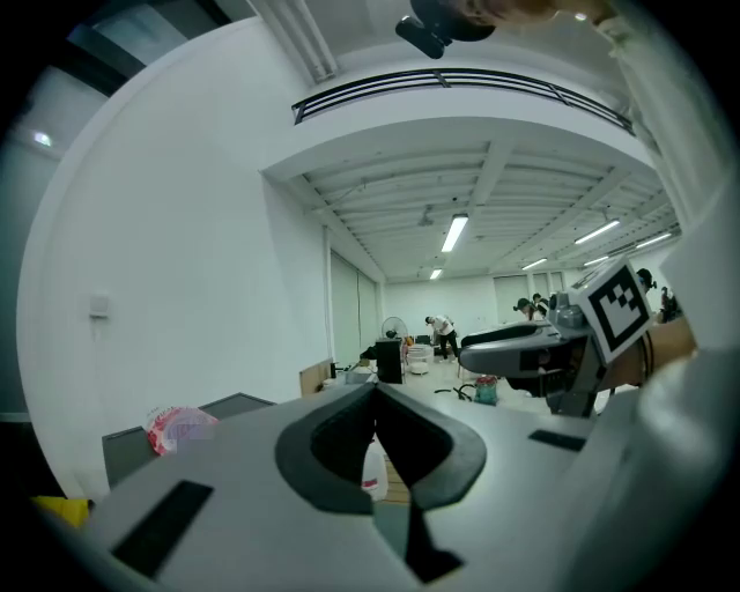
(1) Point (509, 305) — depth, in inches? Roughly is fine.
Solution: Its depth is about 223 in.
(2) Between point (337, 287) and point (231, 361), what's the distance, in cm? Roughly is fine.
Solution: Estimated: 223 cm.
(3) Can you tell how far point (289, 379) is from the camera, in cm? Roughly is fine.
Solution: 135 cm.
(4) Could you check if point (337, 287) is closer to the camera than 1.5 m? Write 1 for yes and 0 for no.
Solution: 0
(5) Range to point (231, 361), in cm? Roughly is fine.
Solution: Around 87 cm.
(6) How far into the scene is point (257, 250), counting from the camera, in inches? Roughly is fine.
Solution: It's roughly 46 in from the lens.
